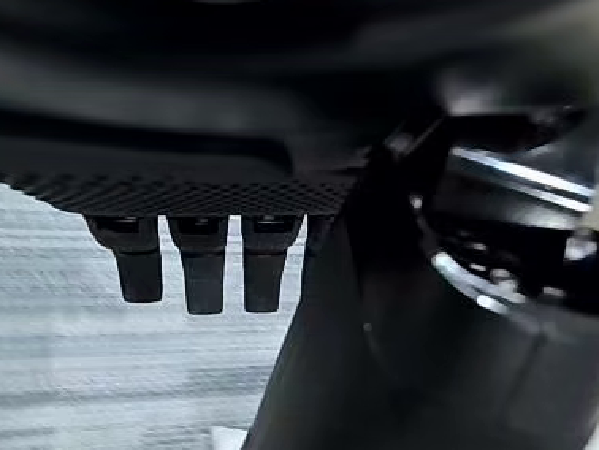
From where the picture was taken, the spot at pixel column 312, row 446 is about 6.4 centimeters away.
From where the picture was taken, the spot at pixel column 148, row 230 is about 12.1 centimeters away.
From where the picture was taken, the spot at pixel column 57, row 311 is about 56.3 centimeters away.
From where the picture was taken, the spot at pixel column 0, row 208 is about 58.2 centimeters away.
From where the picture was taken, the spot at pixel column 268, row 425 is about 7.2 centimeters away.
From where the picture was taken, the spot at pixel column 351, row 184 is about 7.6 centimeters away.
